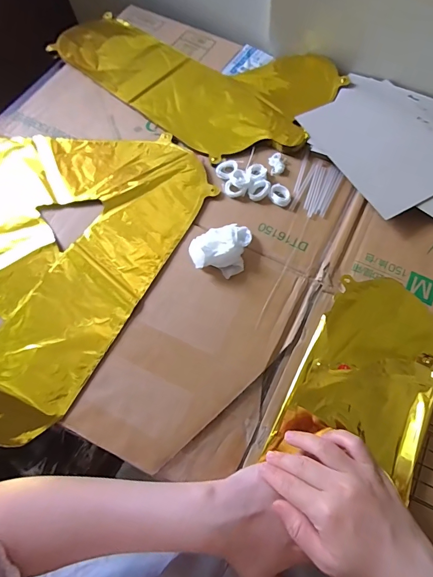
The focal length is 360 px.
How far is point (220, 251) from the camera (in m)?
0.386
